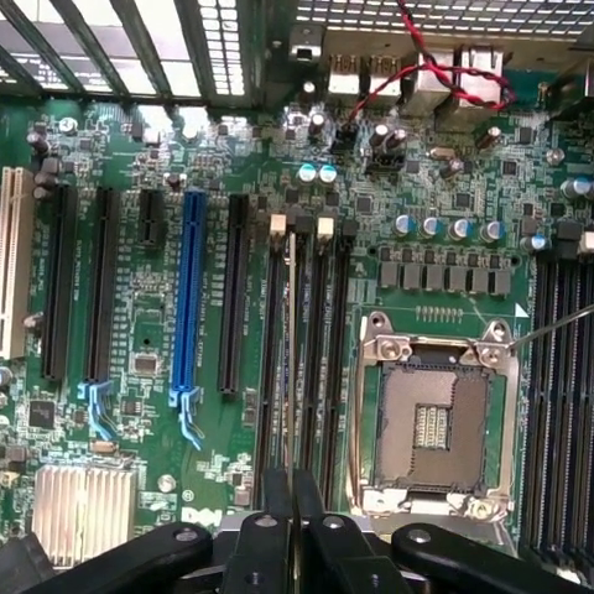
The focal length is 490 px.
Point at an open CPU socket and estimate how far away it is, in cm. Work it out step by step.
Location: (437, 422)
Opposite edges: (350, 426), (513, 435)
Size in the image = √((513 − 350)² + (435 − 426)²) = 163 px
Physical size ≈ 7.6 cm
Distance = focal length × physical size ÷ size in the image = 490 × 7.6 ÷ 163 = 22.8 cm
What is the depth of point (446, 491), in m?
0.223
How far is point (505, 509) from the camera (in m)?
0.223
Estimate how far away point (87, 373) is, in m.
0.222
